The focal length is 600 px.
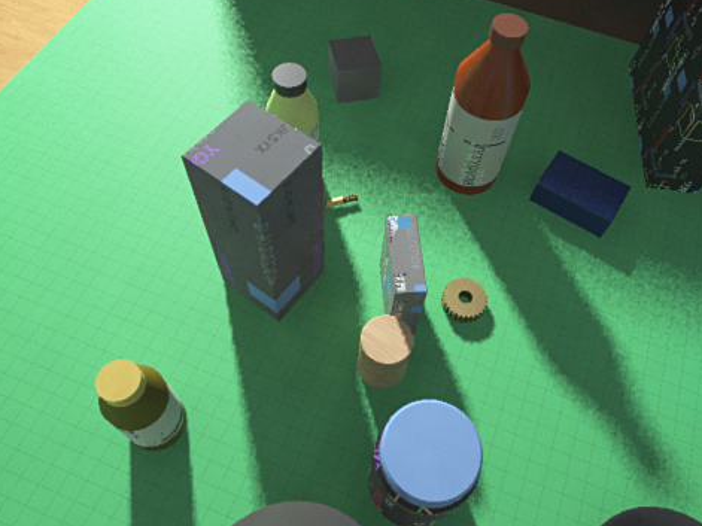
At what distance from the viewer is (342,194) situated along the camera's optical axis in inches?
25.10

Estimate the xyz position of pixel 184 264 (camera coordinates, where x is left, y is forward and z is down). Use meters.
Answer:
(0.162, 0.591, 0.001)

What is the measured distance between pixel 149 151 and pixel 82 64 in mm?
161

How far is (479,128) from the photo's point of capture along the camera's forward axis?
555mm

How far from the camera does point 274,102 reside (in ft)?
1.802

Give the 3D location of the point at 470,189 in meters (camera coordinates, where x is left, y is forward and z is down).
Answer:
(-0.127, 0.634, -0.078)

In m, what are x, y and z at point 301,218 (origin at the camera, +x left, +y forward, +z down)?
(0.038, 0.472, -0.035)

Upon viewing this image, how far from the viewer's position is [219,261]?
21.32 inches

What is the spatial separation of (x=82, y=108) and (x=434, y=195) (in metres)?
0.406

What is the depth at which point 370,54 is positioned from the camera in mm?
674

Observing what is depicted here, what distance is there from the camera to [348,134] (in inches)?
26.73

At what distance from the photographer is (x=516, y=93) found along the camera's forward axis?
0.525 m

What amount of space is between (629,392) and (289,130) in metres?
0.380

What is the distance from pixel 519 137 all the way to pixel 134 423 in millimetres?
501

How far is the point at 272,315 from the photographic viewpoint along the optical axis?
0.561 metres

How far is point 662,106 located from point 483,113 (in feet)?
0.791

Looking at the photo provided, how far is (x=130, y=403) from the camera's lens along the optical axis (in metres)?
0.422
